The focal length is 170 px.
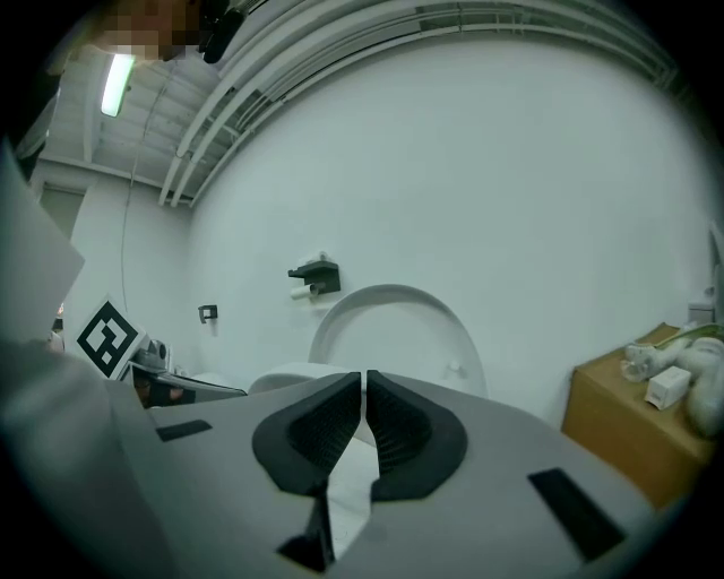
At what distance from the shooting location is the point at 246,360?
87.1 cm

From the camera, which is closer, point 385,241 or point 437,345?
point 437,345

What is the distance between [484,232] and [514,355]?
35.8 cm

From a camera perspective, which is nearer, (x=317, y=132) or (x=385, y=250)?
(x=385, y=250)

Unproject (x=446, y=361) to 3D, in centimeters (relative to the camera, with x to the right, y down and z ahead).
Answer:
(14.8, 12.6, 26.9)

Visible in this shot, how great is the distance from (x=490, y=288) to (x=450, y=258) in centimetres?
14.0

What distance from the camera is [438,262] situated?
468mm

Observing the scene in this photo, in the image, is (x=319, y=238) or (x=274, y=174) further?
(x=274, y=174)

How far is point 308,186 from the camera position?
2.280 feet

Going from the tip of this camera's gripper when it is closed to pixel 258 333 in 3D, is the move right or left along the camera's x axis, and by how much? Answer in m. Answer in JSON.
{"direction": "left", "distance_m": 0.540}

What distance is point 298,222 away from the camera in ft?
2.325

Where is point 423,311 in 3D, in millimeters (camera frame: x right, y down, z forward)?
(117, 42, 311)

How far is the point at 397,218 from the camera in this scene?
0.523 m

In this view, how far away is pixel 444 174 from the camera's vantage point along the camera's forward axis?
45.9 cm

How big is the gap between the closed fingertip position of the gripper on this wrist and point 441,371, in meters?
0.238

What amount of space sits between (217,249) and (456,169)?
1.569 meters

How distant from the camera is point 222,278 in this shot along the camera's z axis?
1.020 metres

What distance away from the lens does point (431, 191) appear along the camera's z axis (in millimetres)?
477

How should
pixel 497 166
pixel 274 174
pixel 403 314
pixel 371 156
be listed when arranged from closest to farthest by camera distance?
1. pixel 403 314
2. pixel 497 166
3. pixel 371 156
4. pixel 274 174

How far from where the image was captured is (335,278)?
0.606m

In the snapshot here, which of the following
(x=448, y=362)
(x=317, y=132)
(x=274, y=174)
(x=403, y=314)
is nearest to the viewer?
(x=448, y=362)

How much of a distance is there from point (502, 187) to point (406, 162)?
0.328 metres

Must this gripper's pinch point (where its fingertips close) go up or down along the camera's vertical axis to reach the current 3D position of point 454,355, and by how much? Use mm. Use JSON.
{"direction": "down", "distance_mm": 62}

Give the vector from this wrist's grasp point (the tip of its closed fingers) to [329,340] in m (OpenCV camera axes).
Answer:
(-0.065, 0.064, 0.267)

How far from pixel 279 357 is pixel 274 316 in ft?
0.661

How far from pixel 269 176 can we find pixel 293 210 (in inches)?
15.79

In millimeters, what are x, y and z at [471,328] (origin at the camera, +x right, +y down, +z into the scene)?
(305, 109, 424)
